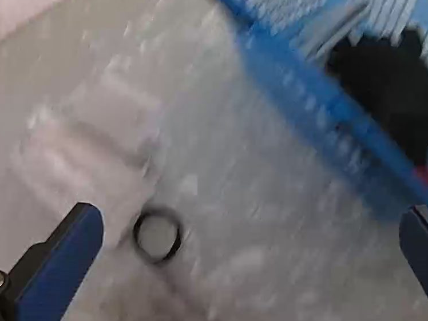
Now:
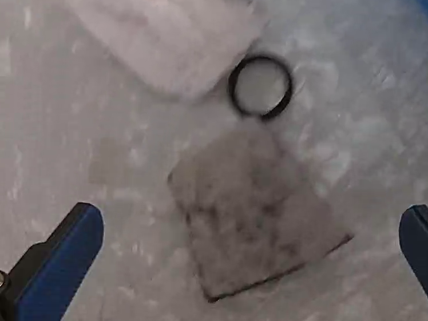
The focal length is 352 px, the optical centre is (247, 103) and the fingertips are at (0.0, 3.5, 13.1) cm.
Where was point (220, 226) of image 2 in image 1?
out of view
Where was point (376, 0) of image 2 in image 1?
[259, 134]
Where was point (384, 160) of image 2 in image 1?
[262, 285]
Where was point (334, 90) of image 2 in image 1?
[219, 229]
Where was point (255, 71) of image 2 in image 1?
[151, 224]
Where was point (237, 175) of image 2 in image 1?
[145, 306]
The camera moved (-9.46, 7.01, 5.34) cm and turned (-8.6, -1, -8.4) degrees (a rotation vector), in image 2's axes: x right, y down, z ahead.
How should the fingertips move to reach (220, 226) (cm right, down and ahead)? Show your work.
In image 1: out of view, so can't triangulate
Estimated depth ~ 20.8 cm
Right of the camera ~ -1.7 cm
Down from the camera ~ 7.7 cm
From the fingertips = (right, down, depth) - fingertips = (-1.7, 7.7, 20.8) - (0.0, 3.5, 13.1) = (-1.7, 4.2, 7.7) cm
Is that point where the fingertips would close? no
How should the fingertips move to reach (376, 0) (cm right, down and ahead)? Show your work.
In image 1: (259, 134)
Lens distortion: too large to triangulate
Estimated depth ~ 27.3 cm
Right of the camera ~ 10.9 cm
Down from the camera ~ -8.6 cm
From the fingertips = (right, down, depth) - fingertips = (10.9, -8.6, 27.3) - (0.0, 3.5, 13.1) = (10.9, -12.1, 14.2) cm
Is that point where the fingertips would close? no
